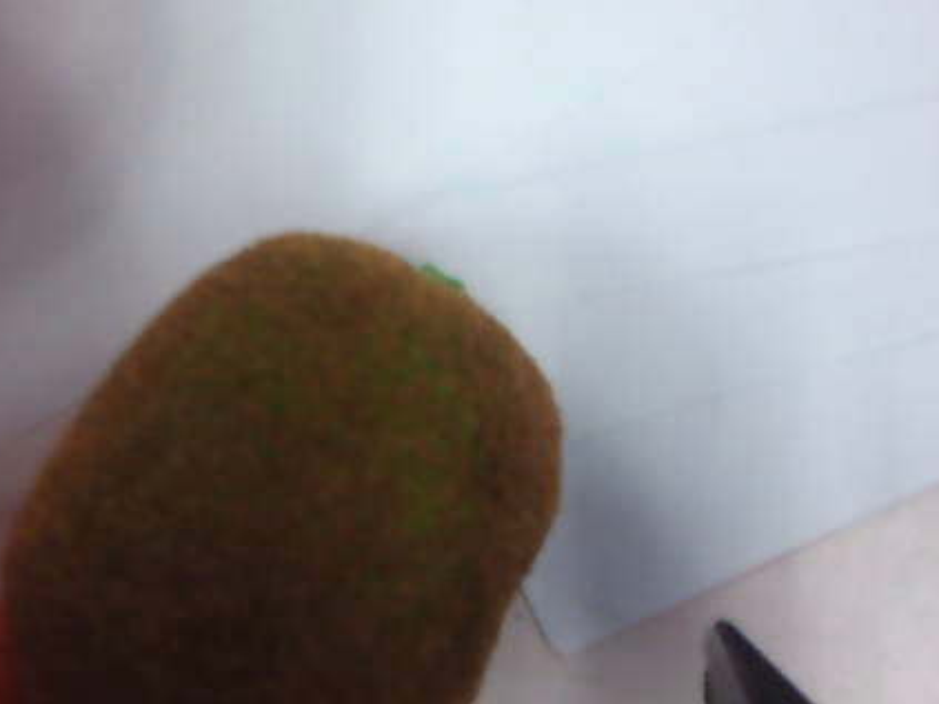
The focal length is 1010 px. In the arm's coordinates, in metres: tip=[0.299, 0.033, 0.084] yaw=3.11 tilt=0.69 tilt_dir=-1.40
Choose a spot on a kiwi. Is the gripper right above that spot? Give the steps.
Kiwi: at (280, 531)
Where the gripper would land: (322, 621)
Gap right in the picture ~ -0.004 m
Gap up in the picture ~ 0.009 m
Picture right, in the arm's axes = (cos(yaw), sin(yaw)) = (cos(3.11), sin(3.11)) = (-1.000, 0.032)
Picture up, in the arm's axes = (-sin(yaw), cos(yaw)) = (-0.032, -1.000)
Move = gap right * picture right + gap up * picture up = -0.004 * (-1.000, 0.032) + 0.009 * (-0.032, -1.000) = (0.004, -0.009) m
Goal = tip + move = (0.299, 0.033) + (0.004, -0.009) = (0.303, 0.024) m
Distance to move = sqrt(0.004**2 + (-0.009)**2) = 0.010 m
Lined up (within 0.02 m)? 0.010 < 0.02, so yes
